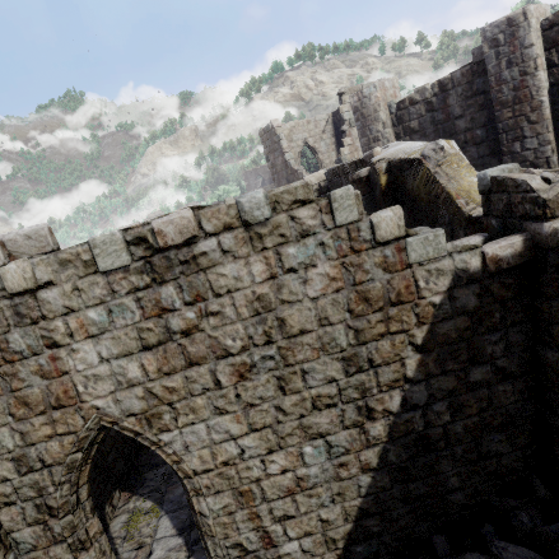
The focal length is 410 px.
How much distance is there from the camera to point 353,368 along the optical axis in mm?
5983

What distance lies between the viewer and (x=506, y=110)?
1321cm

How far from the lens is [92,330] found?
5335 mm

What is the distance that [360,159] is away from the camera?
37.8ft

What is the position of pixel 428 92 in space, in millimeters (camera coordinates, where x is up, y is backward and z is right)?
(6322, -15093, 4995)

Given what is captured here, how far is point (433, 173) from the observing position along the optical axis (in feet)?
28.0

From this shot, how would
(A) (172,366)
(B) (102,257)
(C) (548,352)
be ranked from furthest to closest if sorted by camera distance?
(C) (548,352)
(A) (172,366)
(B) (102,257)

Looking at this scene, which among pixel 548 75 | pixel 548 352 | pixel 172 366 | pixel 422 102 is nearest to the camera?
pixel 172 366

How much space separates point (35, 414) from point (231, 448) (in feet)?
9.38

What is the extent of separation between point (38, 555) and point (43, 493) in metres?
1.10

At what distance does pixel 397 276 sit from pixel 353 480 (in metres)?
3.25

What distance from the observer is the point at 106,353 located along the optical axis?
5394 millimetres

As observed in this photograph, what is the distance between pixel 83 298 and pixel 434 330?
4.95m

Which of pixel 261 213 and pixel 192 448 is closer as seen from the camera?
pixel 261 213

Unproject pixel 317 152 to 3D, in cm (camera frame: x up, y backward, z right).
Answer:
(851, -2884, 243)

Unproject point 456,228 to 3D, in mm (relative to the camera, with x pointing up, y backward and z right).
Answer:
(932, -8250, 3331)

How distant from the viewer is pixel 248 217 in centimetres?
542

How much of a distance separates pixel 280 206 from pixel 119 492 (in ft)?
31.2

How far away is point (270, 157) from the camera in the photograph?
26.9m

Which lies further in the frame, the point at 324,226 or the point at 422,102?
the point at 422,102

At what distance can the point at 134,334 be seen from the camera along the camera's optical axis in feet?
17.8

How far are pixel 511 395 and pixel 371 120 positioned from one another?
1280cm
